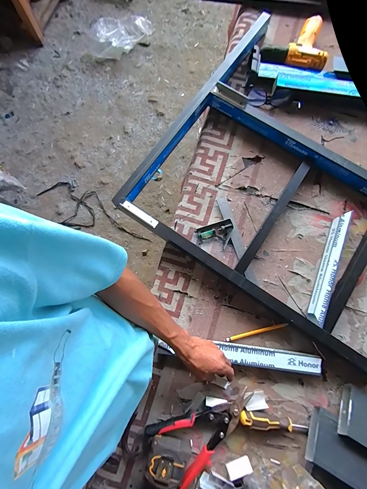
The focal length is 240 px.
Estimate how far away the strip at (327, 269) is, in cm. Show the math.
Edges: (343, 214), (314, 323)
Real size parallel to the image plane ≈ 27.5 cm
Size in pixels = √((343 − 314)² + (323 − 214)²) = 113 px
Distance from the camera = focal length × real size / size in pixels = 240 × 27.5 / 113 = 58.4 cm
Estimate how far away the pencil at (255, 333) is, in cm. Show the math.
Edges: (224, 340), (287, 323)
Real size parallel to the image plane ≈ 15.4 cm
Size in pixels = √((287 − 224)² + (340 − 323)²) = 65 px
Distance from the camera = focal length × real size / size in pixels = 240 × 15.4 / 65 = 56.9 cm
